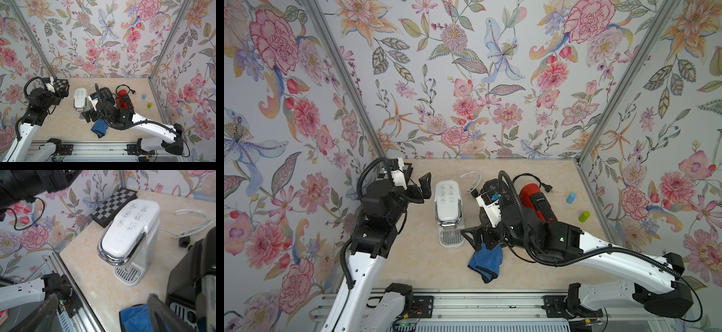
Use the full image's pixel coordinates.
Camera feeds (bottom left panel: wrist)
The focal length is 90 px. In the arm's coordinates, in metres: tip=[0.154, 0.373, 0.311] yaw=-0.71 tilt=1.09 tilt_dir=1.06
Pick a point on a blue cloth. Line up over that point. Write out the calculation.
Blue cloth: pixel (134, 318)
Where the gripper would land: (131, 310)
Gap right in the picture ≈ 0.008 m
Gap up in the picture ≈ -0.020 m
Picture right, in the arm's axes = (cos(yaw), sin(yaw)) = (cos(-0.71), sin(-0.71)) = (0.758, -0.652)
Picture up, in the arm's axes = (-sin(yaw), cos(yaw)) = (0.652, 0.758)
Move = gap right * picture right + gap up * picture up = 0.008 * (0.758, -0.652) + (-0.020) * (0.652, 0.758) = (-0.007, -0.020) m
New position = tip + move = (0.154, 0.373) + (-0.007, -0.020) = (0.147, 0.353) m
Distance to move = sqrt((-0.007)^2 + (-0.020)^2) = 0.021 m
Lined up before the move (within 0.02 m)? 0.021 >= 0.02, so no
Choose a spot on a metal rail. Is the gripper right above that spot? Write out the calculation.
Metal rail: pixel (73, 283)
Where the gripper would land: (131, 310)
Gap right in the picture ≈ -0.270 m
Gap up in the picture ≈ 0.110 m
Picture right, in the arm's axes = (cos(yaw), sin(yaw)) = (cos(-0.71), sin(-0.71)) = (0.758, -0.652)
Picture up, in the arm's axes = (-sin(yaw), cos(yaw)) = (0.652, 0.758)
Move = gap right * picture right + gap up * picture up = -0.270 * (0.758, -0.652) + 0.110 * (0.652, 0.758) = (-0.133, 0.259) m
New position = tip + move = (0.154, 0.373) + (-0.133, 0.259) = (0.021, 0.632) m
Distance to move = sqrt((-0.133)^2 + 0.259^2) = 0.291 m
Lined up (within 0.02 m)? 0.291 >= 0.02, so no
